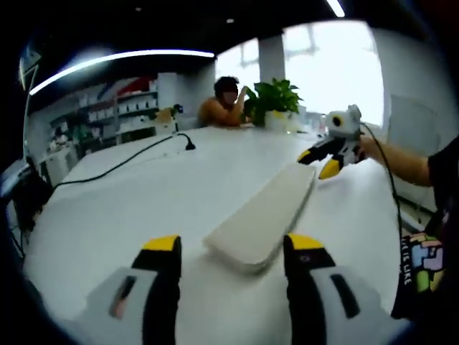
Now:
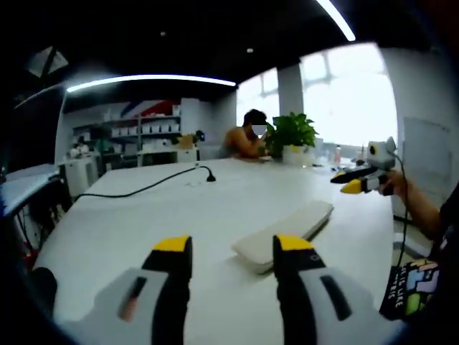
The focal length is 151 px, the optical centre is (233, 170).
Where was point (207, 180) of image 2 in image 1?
[186, 148]
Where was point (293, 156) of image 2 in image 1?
[277, 122]
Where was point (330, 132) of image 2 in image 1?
[315, 100]
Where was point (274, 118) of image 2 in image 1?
[255, 84]
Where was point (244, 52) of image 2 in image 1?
[224, 23]
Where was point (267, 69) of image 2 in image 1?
[247, 39]
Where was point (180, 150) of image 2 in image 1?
[158, 125]
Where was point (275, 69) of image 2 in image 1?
[255, 39]
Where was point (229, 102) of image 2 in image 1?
[207, 73]
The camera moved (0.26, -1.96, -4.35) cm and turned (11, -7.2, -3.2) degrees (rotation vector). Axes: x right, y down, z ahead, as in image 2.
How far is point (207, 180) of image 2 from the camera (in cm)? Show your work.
In image 1: (186, 148)
Lens distortion: small
Corrected for the turn = (186, 148) rotated by (-11, 7.2, 3.2) degrees = (207, 175)
Disparity in y = 175 - 180 = -5 px, too small to triangulate
Depth by eye ≈ 56.6 cm
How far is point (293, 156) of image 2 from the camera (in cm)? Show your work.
In image 1: (277, 122)
Lens distortion: small
Corrected for the turn = (277, 122) rotated by (-11, 7.2, 3.2) degrees = (298, 154)
Disparity in x = 298 - 293 = 5 px, too small to triangulate
Depth by eye ≈ 90.2 cm
